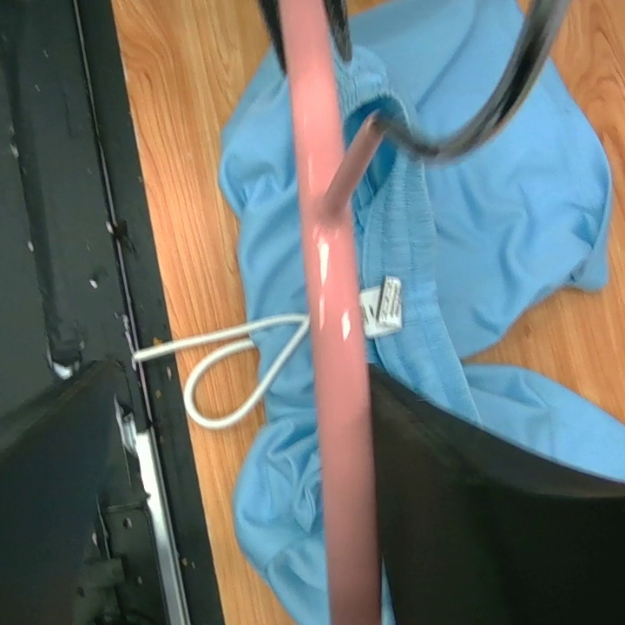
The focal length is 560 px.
Input: Tracing a straight line with your finger from the drawstring located at x=208, y=340 toward the white label located at x=384, y=306, do you move right or left?
Output: Right
Input: In a left-right mirrored copy of this photo, which side shows the drawstring located at x=208, y=340, left or right?
Output: Right
